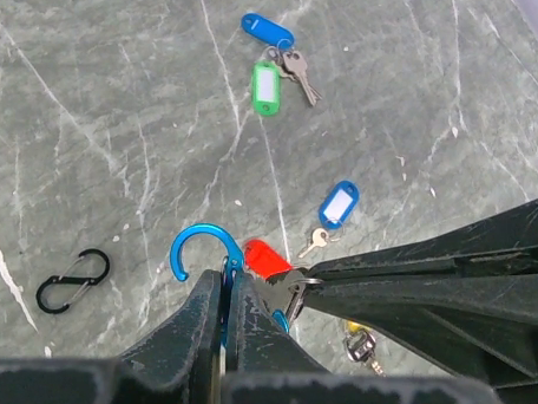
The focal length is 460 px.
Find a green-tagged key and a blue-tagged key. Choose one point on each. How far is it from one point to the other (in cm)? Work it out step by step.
Green-tagged key: at (266, 84), depth ≈ 38.2 cm
Blue-tagged key: at (260, 27), depth ≈ 39.3 cm
Offset across the image ≈ 5.2 cm
Depth offset = 39.3 - 38.2 = 1.1 cm
Distance = √(offset across the image² + depth offset²) = √(5.2² + 1.1²) = 5.3 cm
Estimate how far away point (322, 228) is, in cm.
36.9
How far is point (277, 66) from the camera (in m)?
0.394
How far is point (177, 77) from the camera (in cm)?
35.9
